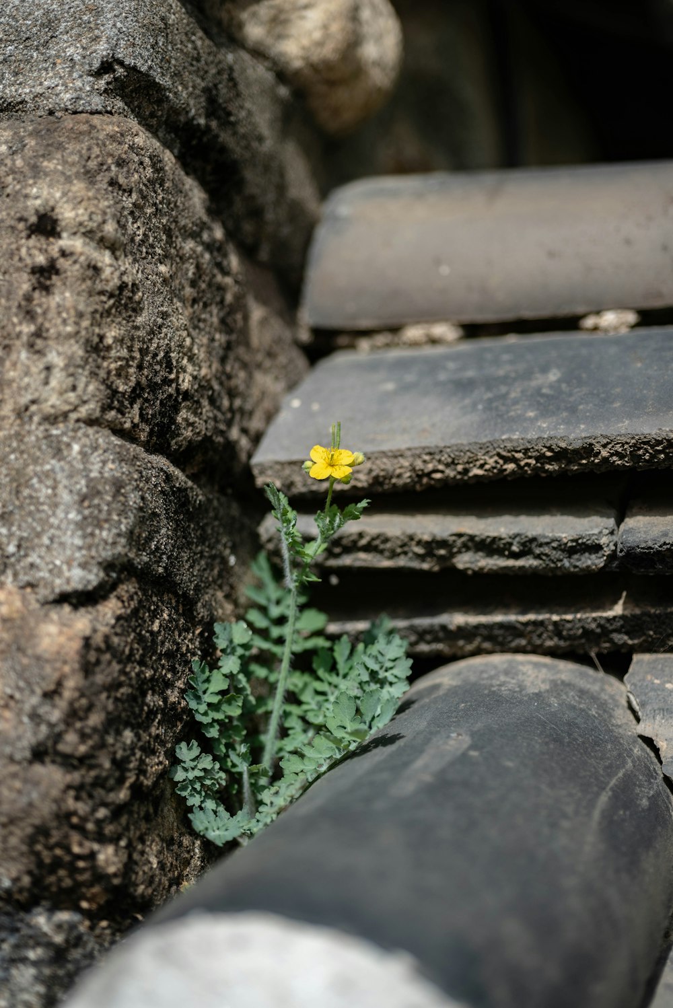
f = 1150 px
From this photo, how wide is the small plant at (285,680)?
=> 9.2 cm
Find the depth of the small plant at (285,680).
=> 51.6 cm
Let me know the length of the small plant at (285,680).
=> 18.5 cm
